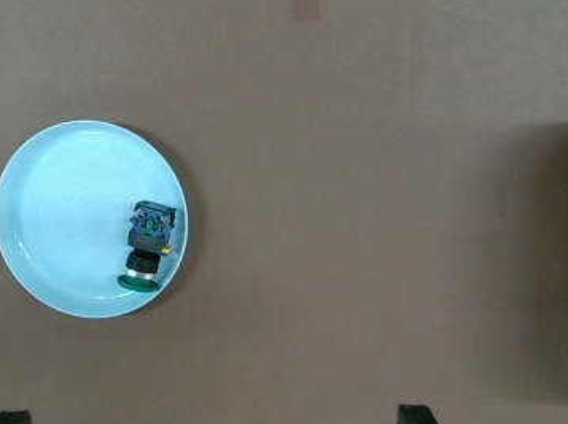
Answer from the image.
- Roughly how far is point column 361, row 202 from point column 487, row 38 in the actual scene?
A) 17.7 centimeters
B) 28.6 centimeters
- A) 17.7 centimeters
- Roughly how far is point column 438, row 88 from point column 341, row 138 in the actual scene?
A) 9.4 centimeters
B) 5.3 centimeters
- A) 9.4 centimeters
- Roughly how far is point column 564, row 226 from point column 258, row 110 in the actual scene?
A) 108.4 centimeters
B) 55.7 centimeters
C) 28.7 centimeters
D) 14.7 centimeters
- C) 28.7 centimeters
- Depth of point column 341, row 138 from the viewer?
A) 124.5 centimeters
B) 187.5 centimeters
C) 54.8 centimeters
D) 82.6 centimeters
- C) 54.8 centimeters
